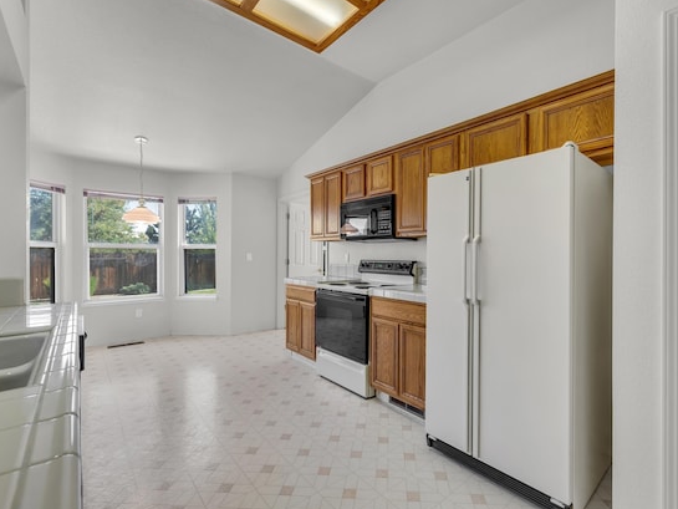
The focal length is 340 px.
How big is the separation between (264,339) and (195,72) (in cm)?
345

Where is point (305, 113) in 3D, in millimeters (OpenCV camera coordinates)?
(-370, -1610, 3975)

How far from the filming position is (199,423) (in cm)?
261

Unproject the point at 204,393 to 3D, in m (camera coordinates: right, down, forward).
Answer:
(-1.18, 1.24, 3.16)

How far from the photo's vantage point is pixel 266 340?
197 inches

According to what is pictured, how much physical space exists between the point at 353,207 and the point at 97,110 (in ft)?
8.77

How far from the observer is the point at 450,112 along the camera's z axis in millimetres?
2897

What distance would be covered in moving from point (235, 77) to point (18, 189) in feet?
6.24

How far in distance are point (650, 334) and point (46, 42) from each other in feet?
13.6

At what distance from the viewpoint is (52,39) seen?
8.84ft

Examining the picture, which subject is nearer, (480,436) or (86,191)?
(480,436)

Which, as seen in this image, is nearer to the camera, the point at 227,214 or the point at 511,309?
the point at 511,309

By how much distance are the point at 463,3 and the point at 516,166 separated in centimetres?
153

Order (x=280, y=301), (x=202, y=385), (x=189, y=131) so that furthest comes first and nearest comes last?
(x=280, y=301)
(x=189, y=131)
(x=202, y=385)

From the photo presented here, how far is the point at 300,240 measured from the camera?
17.5 feet

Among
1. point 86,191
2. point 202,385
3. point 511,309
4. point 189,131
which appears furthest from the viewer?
point 86,191

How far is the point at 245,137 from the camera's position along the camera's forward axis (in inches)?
169

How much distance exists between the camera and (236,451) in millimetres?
2232

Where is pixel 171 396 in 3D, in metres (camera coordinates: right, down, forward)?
(-1.45, 1.24, 3.13)

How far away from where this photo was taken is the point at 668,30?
121 cm

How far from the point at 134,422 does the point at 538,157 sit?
3.18 meters

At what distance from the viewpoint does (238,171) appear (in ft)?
17.3

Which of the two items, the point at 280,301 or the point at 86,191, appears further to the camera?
the point at 280,301
